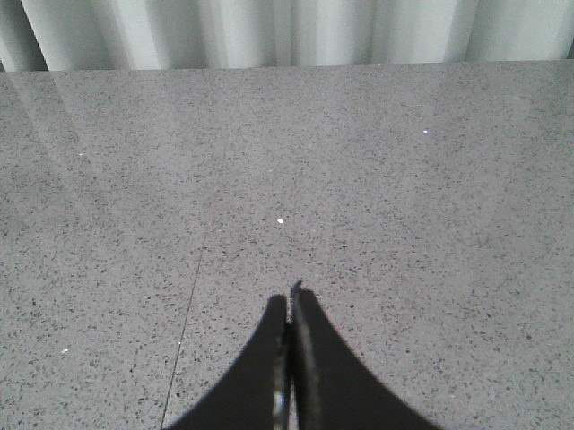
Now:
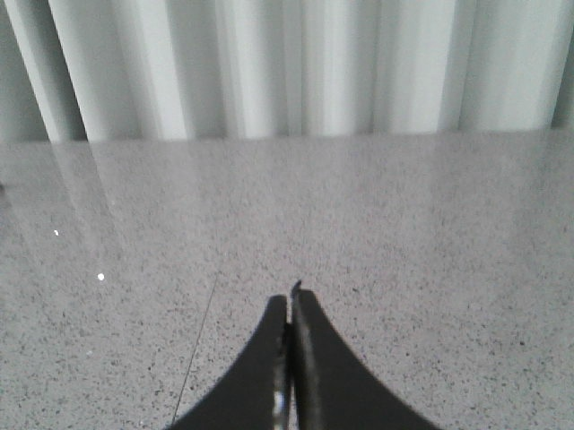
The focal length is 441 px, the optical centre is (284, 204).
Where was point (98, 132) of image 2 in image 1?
[59, 60]
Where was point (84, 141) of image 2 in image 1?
[44, 71]
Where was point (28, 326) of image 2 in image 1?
out of view
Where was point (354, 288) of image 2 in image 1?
[351, 269]
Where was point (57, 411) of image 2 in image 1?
[35, 424]
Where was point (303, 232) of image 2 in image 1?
[295, 196]
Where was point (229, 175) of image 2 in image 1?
[210, 118]
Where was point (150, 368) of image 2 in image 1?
[132, 370]
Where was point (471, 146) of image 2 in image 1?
[480, 81]
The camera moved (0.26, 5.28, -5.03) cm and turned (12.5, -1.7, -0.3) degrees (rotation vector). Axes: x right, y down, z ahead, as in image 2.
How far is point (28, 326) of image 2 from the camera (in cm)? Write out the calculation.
Match in image 1: out of view, so can't triangulate
Depth ~ 35.6 cm
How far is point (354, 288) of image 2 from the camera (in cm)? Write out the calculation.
Match in image 1: (351, 269)
Lens distortion: small
Without the rotation = (351, 269) rotated by (-12.5, 1.7, 0.3) degrees = (368, 373)
Disparity in y = 373 - 288 = 85 px
Pixels from centre = 373 - 204 = 169 px
Depth = (focal length * move down - pixels from centre * move ahead) / disparity = (441 * 5.28 - 169 * (-5.03)) / 85 = (2328.48 - (-850.07)) / 85 = 3178.55 / 85 = 37.4 cm
